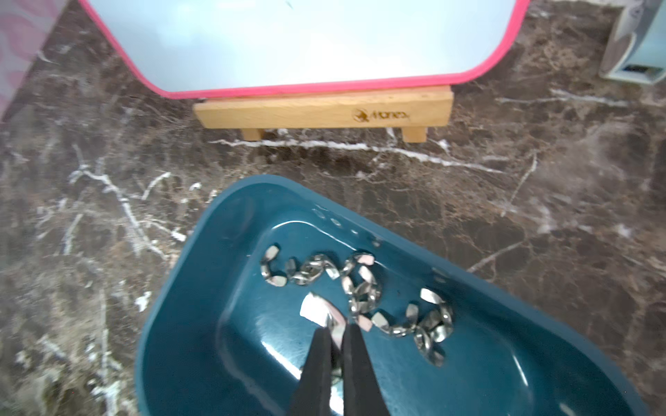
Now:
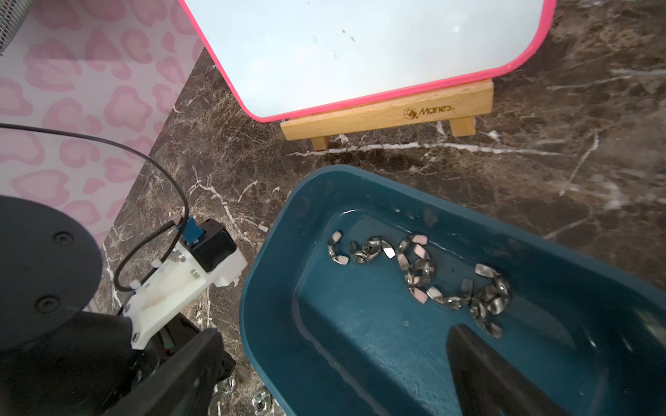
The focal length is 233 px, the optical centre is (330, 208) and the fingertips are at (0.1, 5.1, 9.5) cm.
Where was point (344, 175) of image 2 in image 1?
[278, 188]
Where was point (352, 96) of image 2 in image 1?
[289, 82]
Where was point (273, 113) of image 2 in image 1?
[186, 88]
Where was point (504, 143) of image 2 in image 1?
[453, 154]
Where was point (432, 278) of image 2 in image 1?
[377, 303]
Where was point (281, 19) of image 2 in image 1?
out of view
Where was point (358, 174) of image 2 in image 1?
[295, 190]
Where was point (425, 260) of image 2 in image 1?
[370, 284]
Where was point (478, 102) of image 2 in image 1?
[435, 113]
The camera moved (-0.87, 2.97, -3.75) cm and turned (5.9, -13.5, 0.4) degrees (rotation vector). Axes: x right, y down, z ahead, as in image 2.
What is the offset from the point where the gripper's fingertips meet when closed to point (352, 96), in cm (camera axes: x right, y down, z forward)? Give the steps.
Same point in image 1: (289, 82)
Lens distortion: small, but non-square pixels can throw off triangulation
Estimated depth ≈ 21.9 cm
Right of the camera ≈ 2.1 cm
Down from the camera ≈ -9.8 cm
Offset = (right, down, depth) - fingertips = (2.1, -9.8, 21.9) - (0.1, 5.1, 9.5) = (2.0, -14.9, 12.4) cm
Between the fingers? no
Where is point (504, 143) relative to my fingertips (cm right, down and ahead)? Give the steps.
Same point in image 1: (453, 154)
Lens distortion: small
Without the rotation = (453, 154) rotated by (-5.9, 13.5, -0.4) degrees = (531, 171)
Parallax in y = 171 - 143 = 28 px
Pixels from centre = 171 - 208 = -37 px
Depth = (focal length · move down - pixels from centre · move ahead) / parallax = (233 · 2.97 - (-37) · (-3.75)) / 28 = (692.01 - 138.75) / 28 = 553.26 / 28 = 19.8 cm
Right of the camera ≈ 14.8 cm
Down from the camera ≈ -5.2 cm
Offset = (right, down, depth) - fingertips = (14.8, -5.2, 19.8) - (0.1, 5.1, 9.5) = (14.7, -10.3, 10.3) cm
Between the fingers? no
